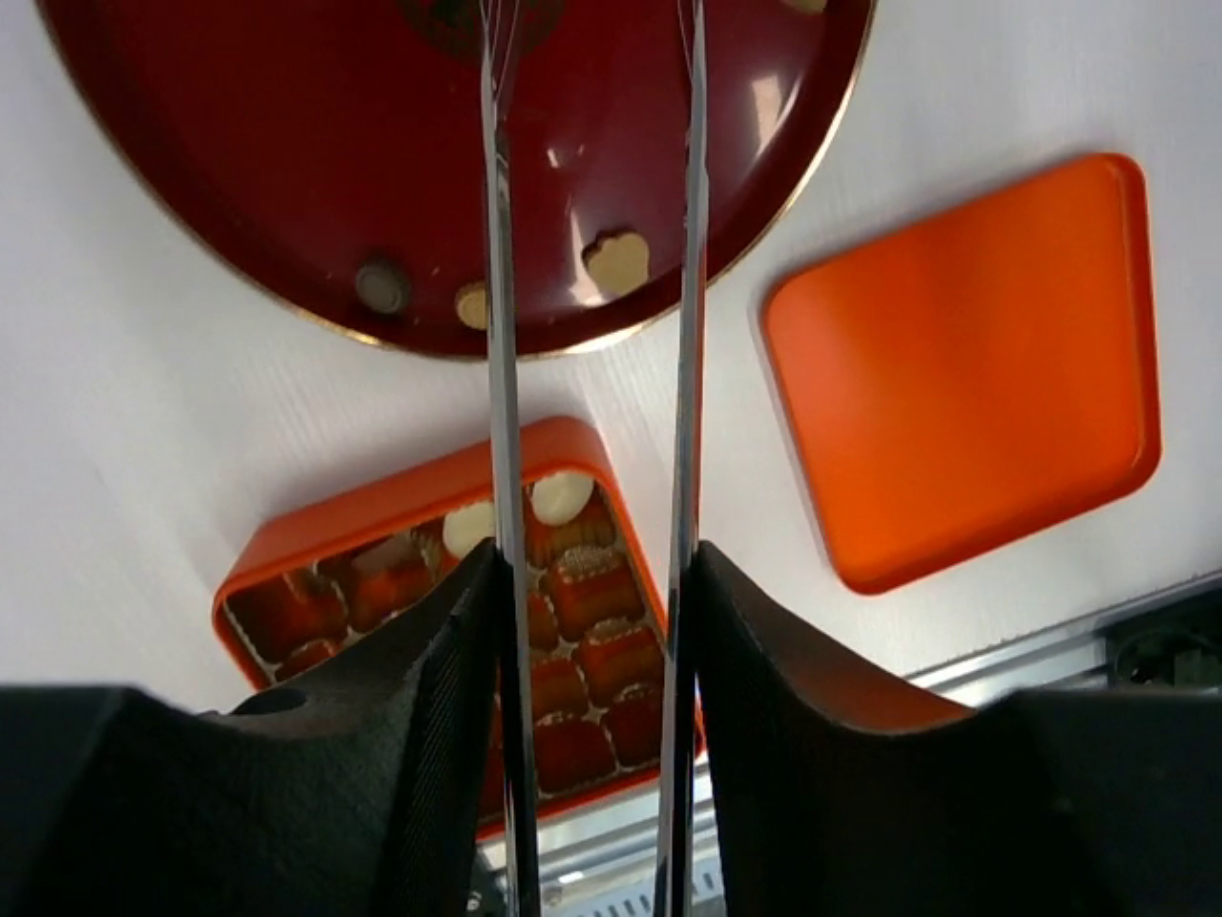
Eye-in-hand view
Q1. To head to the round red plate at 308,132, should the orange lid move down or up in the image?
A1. Up.

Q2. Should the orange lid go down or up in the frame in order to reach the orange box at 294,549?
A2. Down.

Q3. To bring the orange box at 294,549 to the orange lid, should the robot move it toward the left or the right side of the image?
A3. Right.

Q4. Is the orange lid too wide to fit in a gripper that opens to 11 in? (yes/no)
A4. No.

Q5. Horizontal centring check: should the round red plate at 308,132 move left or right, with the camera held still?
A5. Right.

